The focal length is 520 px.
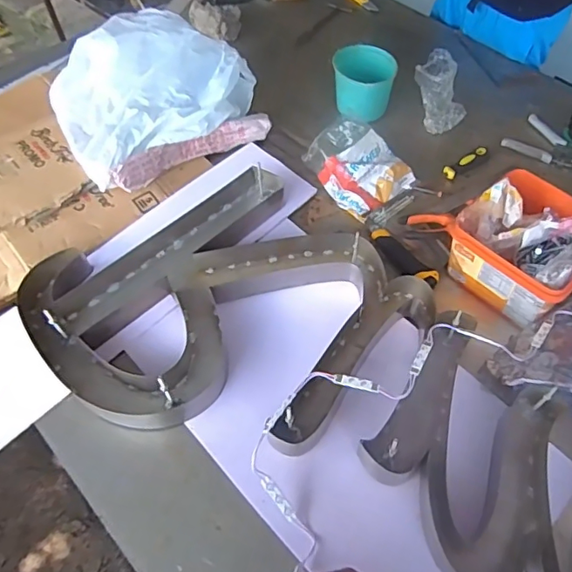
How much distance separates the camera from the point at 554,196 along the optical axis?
72.6cm

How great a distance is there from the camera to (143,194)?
36.55 inches

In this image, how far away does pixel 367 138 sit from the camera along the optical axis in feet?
3.001

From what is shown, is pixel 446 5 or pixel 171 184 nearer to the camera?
pixel 171 184

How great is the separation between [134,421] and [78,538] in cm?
87.1

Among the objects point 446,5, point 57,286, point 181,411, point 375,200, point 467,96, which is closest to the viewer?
point 181,411

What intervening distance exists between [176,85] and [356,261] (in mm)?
458

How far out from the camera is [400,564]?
2.000ft

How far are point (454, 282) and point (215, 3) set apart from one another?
0.866 metres

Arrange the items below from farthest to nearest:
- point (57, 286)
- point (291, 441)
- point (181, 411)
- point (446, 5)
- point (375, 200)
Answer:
1. point (446, 5)
2. point (375, 200)
3. point (57, 286)
4. point (181, 411)
5. point (291, 441)

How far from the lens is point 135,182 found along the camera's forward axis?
3.007 ft

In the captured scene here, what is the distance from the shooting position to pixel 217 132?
985mm

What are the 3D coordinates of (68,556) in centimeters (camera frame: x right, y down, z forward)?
(-52.3, 65.7, 139.0)

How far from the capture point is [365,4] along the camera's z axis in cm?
132.8

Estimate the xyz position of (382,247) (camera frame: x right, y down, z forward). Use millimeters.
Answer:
(164, -66, 864)

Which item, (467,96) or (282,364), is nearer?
(282,364)

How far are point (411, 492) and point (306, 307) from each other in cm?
31.7

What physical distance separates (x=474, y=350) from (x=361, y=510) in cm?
27.1

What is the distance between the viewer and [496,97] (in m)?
1.083

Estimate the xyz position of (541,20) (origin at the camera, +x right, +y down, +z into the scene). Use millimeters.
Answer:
(572, -595, 1073)

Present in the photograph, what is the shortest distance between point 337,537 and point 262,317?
32.0 centimetres

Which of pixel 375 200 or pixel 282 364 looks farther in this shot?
pixel 375 200

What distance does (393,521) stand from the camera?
2.074 ft
